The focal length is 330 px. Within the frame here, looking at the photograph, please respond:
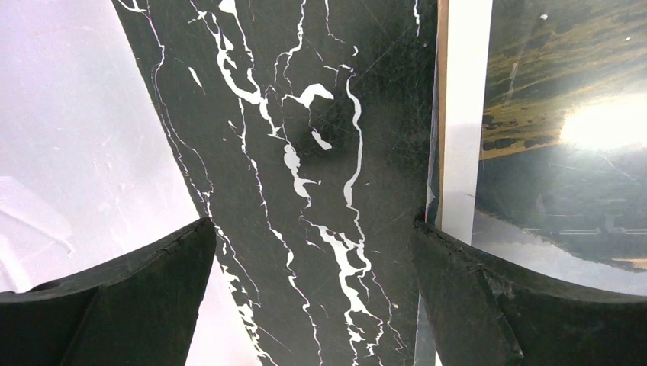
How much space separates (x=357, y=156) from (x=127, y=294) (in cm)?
9.9

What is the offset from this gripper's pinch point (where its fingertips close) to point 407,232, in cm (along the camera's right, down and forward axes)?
(4.4, 0.4, 0.4)

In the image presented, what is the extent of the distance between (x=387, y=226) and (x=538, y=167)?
0.066 meters

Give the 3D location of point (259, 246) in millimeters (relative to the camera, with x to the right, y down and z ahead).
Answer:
(-36, 37, 202)

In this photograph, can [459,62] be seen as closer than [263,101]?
Yes

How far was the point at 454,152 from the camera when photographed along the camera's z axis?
124mm

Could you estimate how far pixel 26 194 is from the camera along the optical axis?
0.171 meters

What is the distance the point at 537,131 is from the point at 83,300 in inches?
5.34

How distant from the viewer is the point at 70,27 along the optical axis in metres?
0.180

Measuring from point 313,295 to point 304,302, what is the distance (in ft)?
0.041

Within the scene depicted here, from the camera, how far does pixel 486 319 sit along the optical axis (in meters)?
0.084

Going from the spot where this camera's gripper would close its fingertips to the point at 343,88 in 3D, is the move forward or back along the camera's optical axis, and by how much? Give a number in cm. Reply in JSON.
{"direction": "back", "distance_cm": 1.8}

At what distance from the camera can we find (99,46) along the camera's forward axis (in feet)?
0.624

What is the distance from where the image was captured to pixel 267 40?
0.135 metres

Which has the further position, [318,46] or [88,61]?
[88,61]

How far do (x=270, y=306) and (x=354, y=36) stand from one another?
0.182 meters

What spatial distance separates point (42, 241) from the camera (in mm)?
177

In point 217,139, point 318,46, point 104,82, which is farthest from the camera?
point 104,82

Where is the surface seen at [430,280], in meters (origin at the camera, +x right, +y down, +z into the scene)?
(0.043, 0.036, 0.124)

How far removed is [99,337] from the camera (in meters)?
0.070

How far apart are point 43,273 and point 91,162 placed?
0.067 m

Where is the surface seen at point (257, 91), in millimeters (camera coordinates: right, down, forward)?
(-27, -43, 148)

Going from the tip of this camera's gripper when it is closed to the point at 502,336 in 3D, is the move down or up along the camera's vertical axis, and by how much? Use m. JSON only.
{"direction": "down", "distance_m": 0.018}

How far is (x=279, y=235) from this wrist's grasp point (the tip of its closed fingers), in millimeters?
46

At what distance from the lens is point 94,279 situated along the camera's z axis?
0.257 feet

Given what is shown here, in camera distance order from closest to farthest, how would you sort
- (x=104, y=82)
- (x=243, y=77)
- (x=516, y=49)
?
(x=516, y=49) < (x=243, y=77) < (x=104, y=82)

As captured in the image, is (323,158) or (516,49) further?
(323,158)
